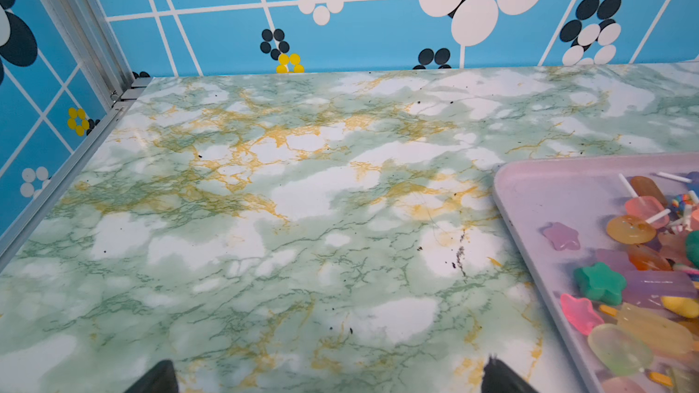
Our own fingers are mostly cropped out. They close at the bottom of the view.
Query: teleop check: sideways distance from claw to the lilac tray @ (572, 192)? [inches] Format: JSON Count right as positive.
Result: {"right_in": 7.7}
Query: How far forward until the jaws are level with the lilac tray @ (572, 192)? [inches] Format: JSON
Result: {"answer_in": 6.2}
